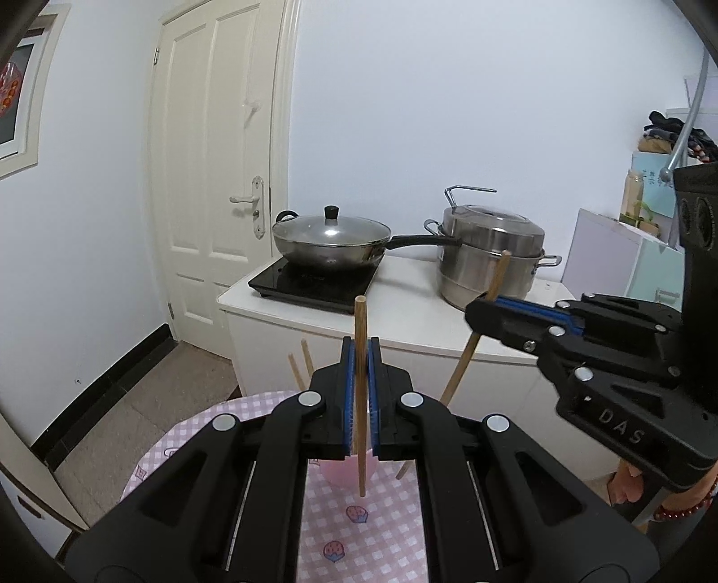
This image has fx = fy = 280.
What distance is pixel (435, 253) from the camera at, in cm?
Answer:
Approximately 95.2 centimetres.
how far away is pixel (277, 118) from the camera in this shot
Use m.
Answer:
Approximately 0.870 metres.
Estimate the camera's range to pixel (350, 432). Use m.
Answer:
Approximately 0.071 metres.
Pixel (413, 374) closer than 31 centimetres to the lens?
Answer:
No.
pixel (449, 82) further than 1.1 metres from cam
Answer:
No.
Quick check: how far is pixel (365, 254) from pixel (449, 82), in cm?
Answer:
Approximately 64.9 centimetres.
